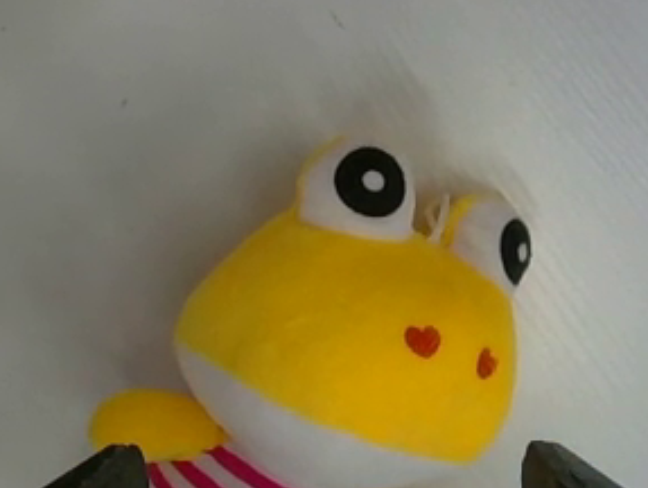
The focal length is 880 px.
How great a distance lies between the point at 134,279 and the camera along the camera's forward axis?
35.5 centimetres

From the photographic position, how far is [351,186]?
28.7 centimetres

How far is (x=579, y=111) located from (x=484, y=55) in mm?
41

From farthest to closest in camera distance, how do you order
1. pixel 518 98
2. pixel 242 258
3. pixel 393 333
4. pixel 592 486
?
pixel 518 98 > pixel 242 258 > pixel 393 333 > pixel 592 486

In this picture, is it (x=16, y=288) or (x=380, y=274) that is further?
(x=16, y=288)

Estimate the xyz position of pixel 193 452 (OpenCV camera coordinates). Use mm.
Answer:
(-46, 73, 303)

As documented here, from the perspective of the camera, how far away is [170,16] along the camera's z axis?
337mm

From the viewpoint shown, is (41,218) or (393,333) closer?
(393,333)

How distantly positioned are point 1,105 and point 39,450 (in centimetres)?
14.4

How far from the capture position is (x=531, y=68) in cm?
33.3

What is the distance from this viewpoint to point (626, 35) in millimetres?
329

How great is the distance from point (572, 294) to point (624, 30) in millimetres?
99

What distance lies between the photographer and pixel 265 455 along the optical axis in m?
0.291

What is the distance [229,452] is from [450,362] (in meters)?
0.085

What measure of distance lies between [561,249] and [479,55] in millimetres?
79

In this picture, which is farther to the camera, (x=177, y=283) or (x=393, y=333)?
(x=177, y=283)

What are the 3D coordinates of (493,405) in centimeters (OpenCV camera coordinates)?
(5.7, 5.5, 29.6)

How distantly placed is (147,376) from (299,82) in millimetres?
133

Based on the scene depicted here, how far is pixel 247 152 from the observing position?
0.344 metres

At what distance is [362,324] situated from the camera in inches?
10.67

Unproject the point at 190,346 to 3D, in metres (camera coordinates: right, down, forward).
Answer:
(-0.044, 0.034, 0.292)

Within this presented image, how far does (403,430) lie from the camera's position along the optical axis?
0.911 feet

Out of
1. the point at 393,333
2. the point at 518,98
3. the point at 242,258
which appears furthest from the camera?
the point at 518,98
